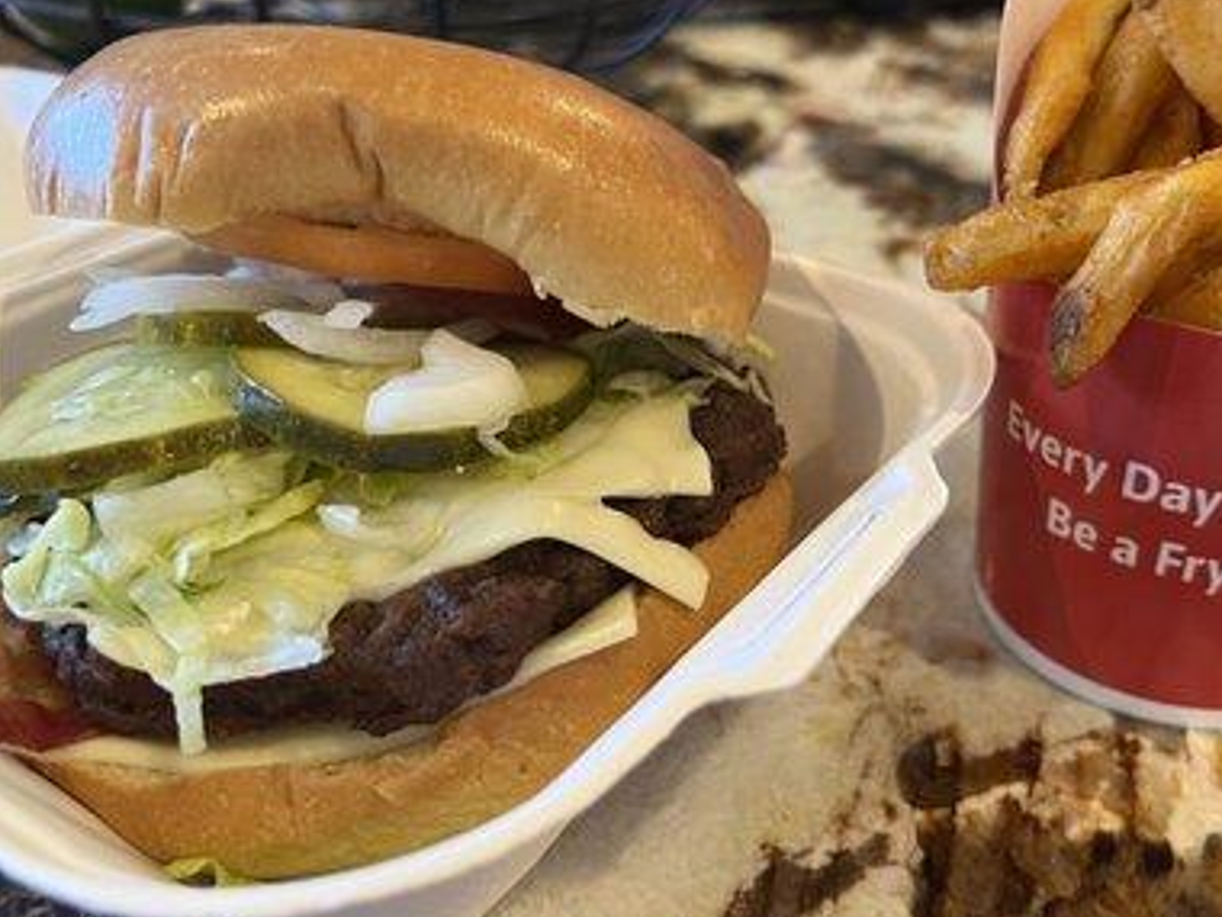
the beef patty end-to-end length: 10.1 cm
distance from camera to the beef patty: 29.7 cm
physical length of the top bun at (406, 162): 10.4 cm
